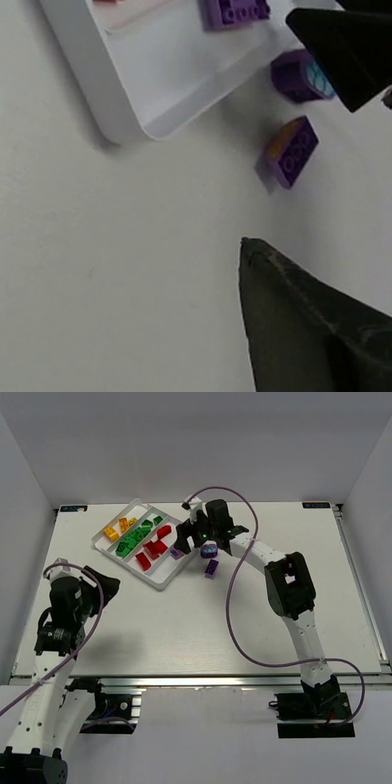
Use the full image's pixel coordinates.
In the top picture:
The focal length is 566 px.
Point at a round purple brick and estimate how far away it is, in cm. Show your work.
Location: (303, 74)
Edge pixels: (281, 54), (312, 100)
Size in pixels = sqrt((312 - 281)^2 + (100 - 54)^2) = 55 px
True size ≈ 5.1 cm
Distance from the camera = focal length * true size / size in pixels = 566 * 5.1 / 55 = 52.5 cm
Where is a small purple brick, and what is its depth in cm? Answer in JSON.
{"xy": [292, 152], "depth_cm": 48.7}
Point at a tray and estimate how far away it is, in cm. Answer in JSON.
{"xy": [49, 9], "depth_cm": 34.8}
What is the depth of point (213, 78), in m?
0.449
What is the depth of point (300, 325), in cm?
9.1
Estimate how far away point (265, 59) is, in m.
0.456
